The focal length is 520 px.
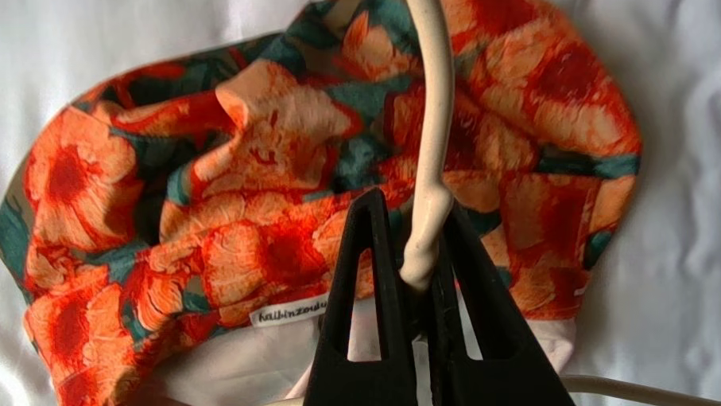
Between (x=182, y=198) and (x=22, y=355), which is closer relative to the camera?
(x=182, y=198)

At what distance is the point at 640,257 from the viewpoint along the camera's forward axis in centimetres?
34.5

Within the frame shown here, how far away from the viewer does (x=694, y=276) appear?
34.5 cm

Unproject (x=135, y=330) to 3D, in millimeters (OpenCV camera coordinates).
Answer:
(-129, 73, 287)

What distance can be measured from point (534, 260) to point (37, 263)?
0.30 m

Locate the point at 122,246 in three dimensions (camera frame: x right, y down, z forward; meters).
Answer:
(-0.136, 0.025, 0.288)

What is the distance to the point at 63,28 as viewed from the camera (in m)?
0.34

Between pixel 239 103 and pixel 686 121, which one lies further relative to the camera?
pixel 686 121

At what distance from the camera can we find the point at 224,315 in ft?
0.96

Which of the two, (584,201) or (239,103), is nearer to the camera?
(239,103)

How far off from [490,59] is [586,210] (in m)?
0.11

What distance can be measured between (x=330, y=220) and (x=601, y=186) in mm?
173

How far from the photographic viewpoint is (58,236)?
0.29m

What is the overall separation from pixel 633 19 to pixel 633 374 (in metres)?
0.24

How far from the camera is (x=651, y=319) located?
1.131ft

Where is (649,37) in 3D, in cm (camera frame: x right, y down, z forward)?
(19.5, -11.2, 35.3)

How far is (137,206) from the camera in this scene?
0.28 m

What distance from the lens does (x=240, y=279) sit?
0.28 m

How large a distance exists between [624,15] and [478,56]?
0.13 m

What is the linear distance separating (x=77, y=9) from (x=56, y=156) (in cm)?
12.1

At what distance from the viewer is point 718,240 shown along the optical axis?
34.7 centimetres
